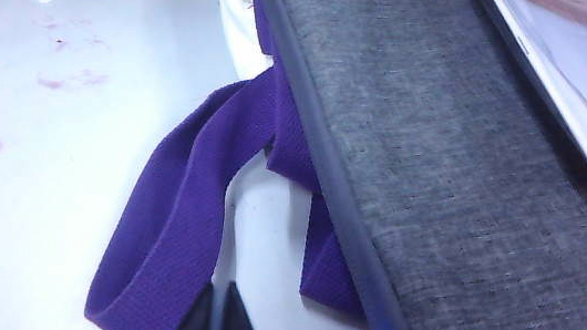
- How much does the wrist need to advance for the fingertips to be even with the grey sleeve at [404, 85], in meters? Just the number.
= 0.129
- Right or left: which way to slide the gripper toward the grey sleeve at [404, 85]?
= right
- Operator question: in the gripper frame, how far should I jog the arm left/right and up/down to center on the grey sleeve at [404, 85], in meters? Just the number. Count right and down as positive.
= (0.067, 0.030)
